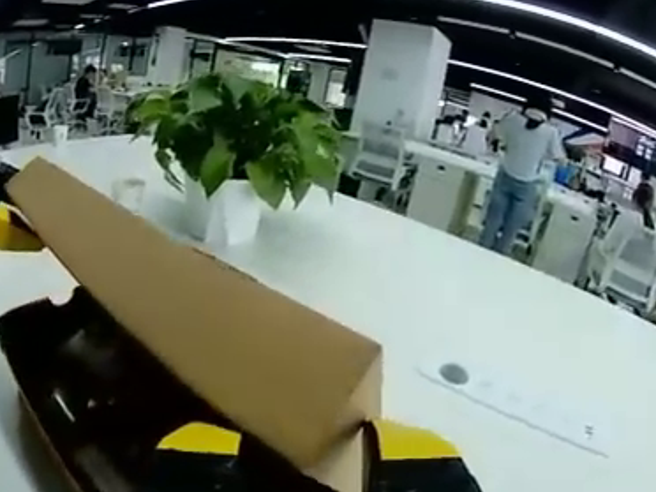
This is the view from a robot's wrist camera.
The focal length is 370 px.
I'm trying to figure out if pixel (18, 394) or pixel (568, 43) is closer to the camera. Which?
Pretty sure it's pixel (18, 394).
How far does pixel (581, 439) lie from the point of view of this shot?
The camera is 34.2 cm from pixel (581, 439).
Next: pixel (575, 302) or pixel (372, 147), which is closer to the camera?
pixel (575, 302)
Is it pixel (519, 177) or pixel (78, 267) that's farther from the camera?
Pixel (519, 177) is further.
If I drew a straight line from pixel (372, 147) to pixel (575, 302), how long would it be?
They're about 279.4 cm apart.
What's the length of the vector from pixel (78, 267) to pixel (18, 394)?
It's about 26.0 cm.
